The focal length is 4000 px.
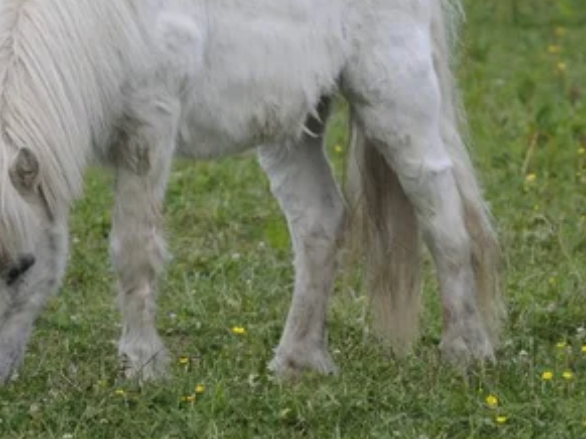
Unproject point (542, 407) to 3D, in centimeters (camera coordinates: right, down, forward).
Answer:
(70, 53, 1118)

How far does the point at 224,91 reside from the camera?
11.8 metres

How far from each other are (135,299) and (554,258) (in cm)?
378

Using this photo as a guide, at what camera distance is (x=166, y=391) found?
11018 mm

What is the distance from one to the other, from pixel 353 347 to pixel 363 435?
2434 mm

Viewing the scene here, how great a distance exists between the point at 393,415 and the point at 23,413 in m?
1.09

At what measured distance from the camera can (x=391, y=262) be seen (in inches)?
510

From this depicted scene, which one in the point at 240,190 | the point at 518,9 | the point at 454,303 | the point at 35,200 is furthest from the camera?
the point at 518,9

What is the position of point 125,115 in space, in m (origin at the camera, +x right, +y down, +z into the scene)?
(-0.47, -0.29, 11.37)

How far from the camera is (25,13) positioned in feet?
35.9

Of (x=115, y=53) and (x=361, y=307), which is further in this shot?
(x=361, y=307)

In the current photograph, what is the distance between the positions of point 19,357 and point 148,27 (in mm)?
1019

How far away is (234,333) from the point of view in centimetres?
1317

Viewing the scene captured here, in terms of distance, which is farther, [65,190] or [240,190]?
[240,190]

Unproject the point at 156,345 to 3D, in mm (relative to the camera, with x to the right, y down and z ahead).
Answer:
(-396, 364, 11595)

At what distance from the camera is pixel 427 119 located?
496 inches

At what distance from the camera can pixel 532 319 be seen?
1337 centimetres

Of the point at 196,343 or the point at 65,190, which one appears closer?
the point at 65,190

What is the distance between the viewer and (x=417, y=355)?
1286 centimetres

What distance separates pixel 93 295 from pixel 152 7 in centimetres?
291

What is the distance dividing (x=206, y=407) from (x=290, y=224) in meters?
2.34

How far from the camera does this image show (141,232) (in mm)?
11421

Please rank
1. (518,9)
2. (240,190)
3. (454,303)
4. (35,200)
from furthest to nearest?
(518,9) → (240,190) → (454,303) → (35,200)
